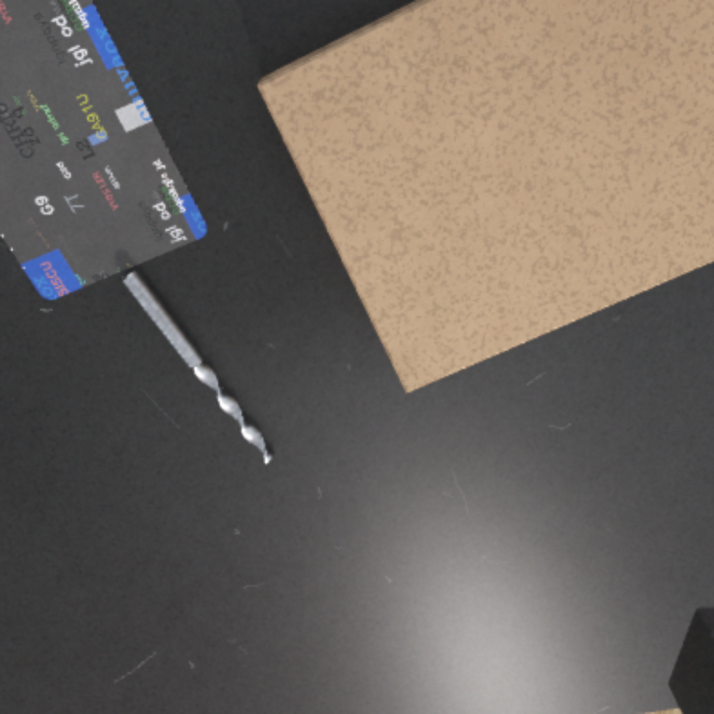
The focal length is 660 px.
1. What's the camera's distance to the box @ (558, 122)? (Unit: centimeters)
15.9
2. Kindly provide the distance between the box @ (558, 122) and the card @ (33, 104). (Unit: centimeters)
13.5
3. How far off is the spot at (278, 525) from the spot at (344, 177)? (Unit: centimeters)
13.5
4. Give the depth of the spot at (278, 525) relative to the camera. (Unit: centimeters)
24.1
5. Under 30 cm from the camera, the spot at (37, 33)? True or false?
True
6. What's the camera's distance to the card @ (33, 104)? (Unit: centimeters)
17.2
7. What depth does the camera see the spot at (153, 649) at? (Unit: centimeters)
26.3
